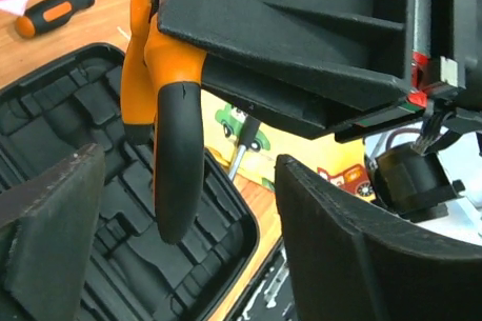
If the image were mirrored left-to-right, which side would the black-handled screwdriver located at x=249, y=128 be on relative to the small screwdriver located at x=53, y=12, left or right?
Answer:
left
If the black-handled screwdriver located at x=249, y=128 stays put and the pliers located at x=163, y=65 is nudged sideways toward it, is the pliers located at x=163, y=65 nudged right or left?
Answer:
right
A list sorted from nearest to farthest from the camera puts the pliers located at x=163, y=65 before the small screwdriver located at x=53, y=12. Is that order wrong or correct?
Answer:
correct
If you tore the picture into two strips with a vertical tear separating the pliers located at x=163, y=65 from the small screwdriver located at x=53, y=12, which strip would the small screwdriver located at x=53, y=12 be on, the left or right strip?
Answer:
left
